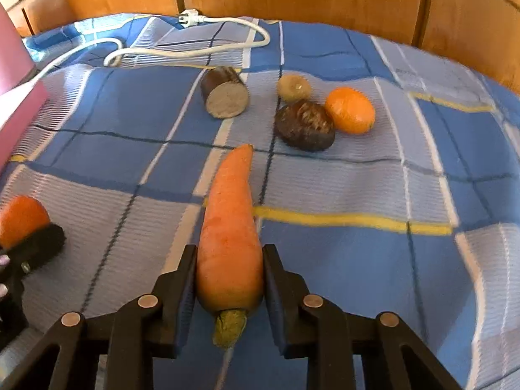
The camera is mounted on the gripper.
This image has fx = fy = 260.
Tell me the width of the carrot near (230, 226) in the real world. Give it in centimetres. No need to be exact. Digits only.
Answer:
3
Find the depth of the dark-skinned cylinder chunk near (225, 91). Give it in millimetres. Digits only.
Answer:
178
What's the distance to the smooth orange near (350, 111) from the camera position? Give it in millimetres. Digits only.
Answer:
160
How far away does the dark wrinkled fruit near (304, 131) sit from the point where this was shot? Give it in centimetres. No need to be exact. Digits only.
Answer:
16
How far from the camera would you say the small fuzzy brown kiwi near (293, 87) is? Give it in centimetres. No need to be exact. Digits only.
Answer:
19
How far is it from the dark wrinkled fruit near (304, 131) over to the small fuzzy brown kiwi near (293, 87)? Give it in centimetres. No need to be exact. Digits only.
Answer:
5
